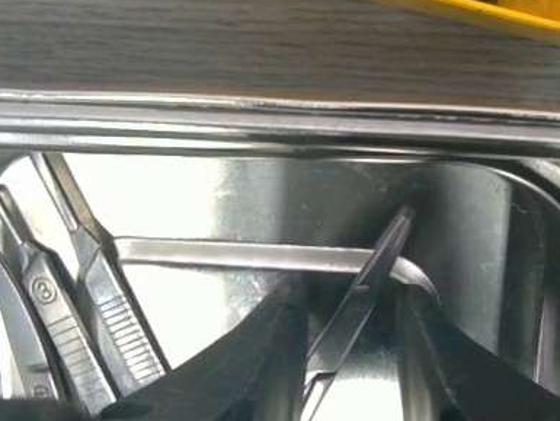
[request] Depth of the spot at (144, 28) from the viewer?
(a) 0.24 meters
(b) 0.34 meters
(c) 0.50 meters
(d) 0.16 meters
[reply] d
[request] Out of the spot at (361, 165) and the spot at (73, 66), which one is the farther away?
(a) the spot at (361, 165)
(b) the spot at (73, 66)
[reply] b
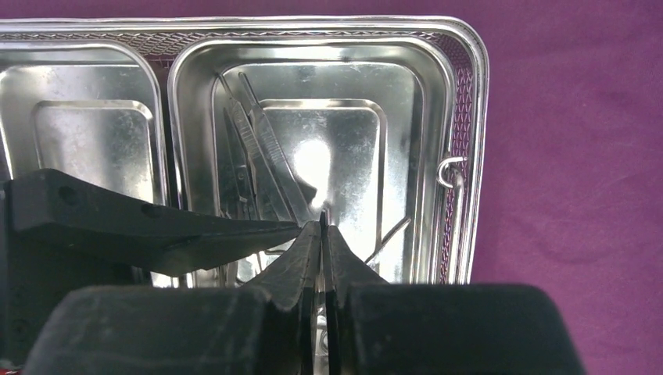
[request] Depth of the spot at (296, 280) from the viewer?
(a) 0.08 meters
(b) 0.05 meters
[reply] a
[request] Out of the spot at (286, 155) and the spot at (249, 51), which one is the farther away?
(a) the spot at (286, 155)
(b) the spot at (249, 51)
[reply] a
